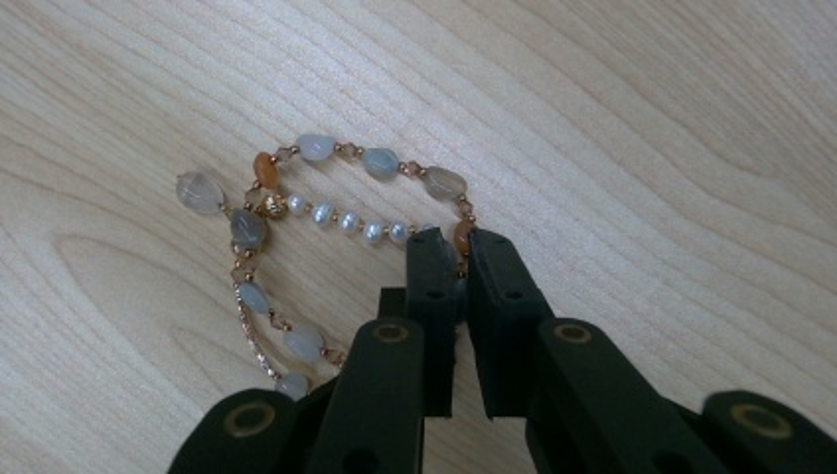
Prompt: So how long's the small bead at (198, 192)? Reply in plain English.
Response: Taking its longest dimension, the small bead at (198, 192) measures about 14 millimeters.

